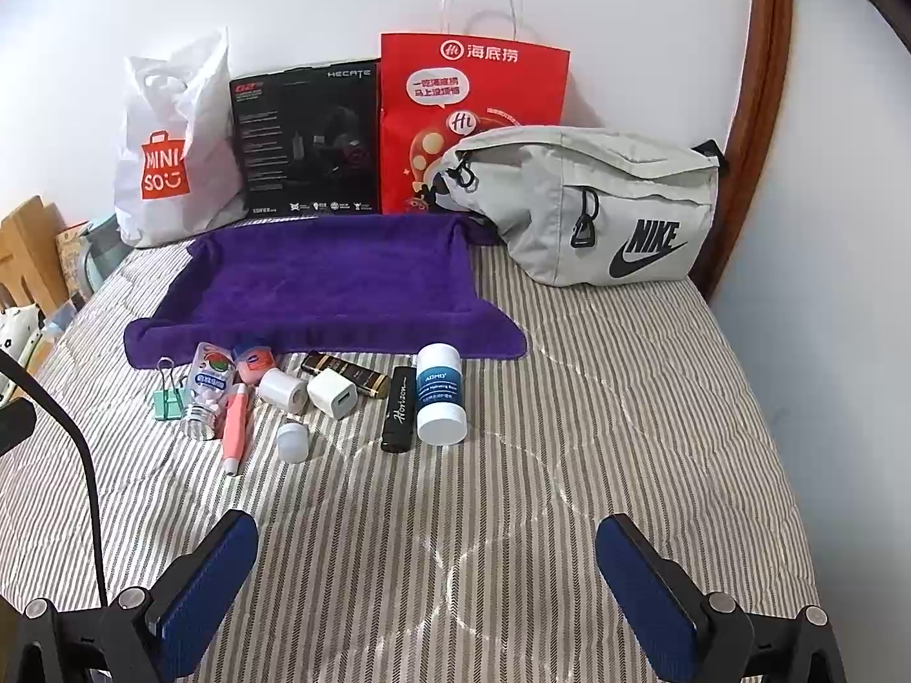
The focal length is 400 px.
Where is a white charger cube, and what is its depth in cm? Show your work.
Position in the image: (331, 390)
Opposite edges: (311, 378), (353, 408)
Size in pixels = √((353 - 311)² + (408 - 378)²) = 52 px
Actual size ≈ 4.0 cm
Depth = focal length × actual size / size in pixels = 400 × 4.0 / 52 = 30.8 cm
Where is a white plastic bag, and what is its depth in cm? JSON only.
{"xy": [177, 175], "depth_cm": 40.4}
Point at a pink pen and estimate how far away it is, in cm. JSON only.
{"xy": [234, 437], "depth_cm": 28.1}
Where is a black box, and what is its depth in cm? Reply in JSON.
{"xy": [306, 140], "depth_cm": 44.1}
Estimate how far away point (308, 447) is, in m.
0.28
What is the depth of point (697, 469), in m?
0.29
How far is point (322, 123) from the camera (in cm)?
42.2
